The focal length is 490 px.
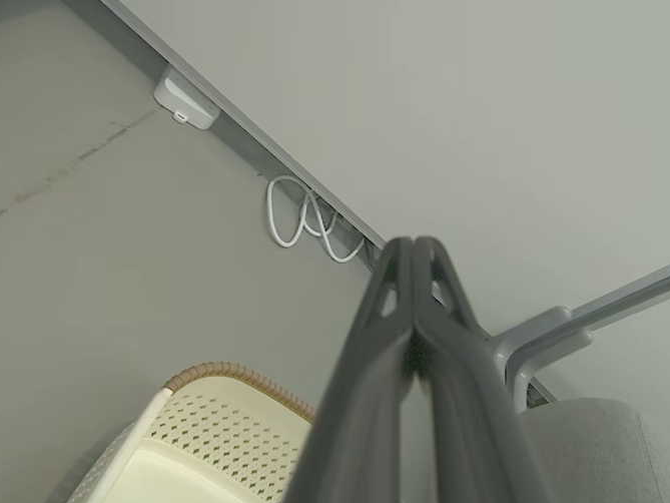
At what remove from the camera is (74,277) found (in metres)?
0.570

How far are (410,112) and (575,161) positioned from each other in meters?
0.257

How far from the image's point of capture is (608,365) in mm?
919

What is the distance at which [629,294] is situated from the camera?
79.9 centimetres

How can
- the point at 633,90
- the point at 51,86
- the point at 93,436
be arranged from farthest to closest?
1. the point at 51,86
2. the point at 633,90
3. the point at 93,436

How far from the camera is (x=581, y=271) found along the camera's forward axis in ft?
2.601

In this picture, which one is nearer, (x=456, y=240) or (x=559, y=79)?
(x=559, y=79)

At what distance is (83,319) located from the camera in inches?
21.83

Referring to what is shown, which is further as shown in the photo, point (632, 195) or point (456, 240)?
point (456, 240)

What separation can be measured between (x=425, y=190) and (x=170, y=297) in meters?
0.393

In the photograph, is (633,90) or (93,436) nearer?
(93,436)

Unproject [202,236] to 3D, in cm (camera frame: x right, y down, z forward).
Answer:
(-17.4, -2.1, 70.5)

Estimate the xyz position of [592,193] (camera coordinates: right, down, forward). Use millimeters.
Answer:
(395, -87, 693)

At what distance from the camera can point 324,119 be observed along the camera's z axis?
2.410ft

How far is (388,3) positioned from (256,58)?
0.205 m

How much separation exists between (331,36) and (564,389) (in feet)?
2.767

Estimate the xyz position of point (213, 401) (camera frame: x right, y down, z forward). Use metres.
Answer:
(-0.106, 0.135, 0.478)

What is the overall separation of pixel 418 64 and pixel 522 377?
652 millimetres

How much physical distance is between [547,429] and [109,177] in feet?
2.163

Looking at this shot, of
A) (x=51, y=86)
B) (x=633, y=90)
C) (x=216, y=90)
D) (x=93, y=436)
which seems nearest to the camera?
(x=93, y=436)

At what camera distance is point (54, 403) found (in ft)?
1.646

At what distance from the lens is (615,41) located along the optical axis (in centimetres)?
55.3

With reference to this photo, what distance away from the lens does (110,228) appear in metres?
0.623
